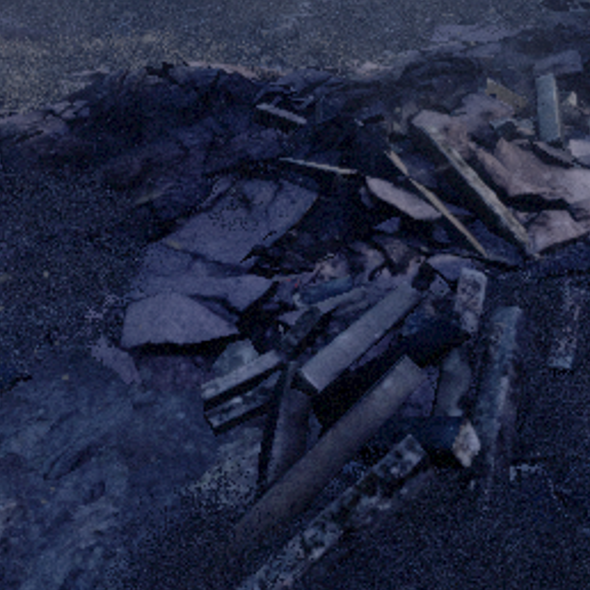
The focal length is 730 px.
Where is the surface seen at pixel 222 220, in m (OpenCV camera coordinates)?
(-0.59, -0.67, 6.36)

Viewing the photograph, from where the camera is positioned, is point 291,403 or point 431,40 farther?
point 431,40

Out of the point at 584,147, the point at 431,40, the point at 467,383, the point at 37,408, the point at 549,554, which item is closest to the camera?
the point at 549,554

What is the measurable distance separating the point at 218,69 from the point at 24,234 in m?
2.78

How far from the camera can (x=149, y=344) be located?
5.31 meters

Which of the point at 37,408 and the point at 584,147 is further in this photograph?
the point at 584,147

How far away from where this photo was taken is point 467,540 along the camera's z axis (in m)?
3.66

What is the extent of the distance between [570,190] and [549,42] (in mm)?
2810

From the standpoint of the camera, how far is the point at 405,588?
11.7 feet

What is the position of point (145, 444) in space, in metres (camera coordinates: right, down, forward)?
(-0.86, 0.84, 4.79)

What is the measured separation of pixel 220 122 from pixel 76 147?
142 centimetres

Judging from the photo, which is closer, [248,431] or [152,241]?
[248,431]

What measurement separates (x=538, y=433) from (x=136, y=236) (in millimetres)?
3610

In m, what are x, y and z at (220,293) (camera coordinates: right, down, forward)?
(-0.52, -0.05, 5.58)

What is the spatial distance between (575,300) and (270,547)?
8.25 ft

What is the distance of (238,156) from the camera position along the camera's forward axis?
680cm

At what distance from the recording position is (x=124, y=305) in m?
5.76

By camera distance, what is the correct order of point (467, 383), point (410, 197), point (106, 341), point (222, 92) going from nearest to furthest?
point (467, 383) → point (106, 341) → point (410, 197) → point (222, 92)

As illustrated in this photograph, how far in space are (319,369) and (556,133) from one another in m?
3.90

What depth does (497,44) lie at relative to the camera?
28.7ft

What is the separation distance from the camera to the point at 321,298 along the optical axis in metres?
5.68

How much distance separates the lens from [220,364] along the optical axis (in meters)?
5.19

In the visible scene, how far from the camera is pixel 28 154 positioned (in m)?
7.46
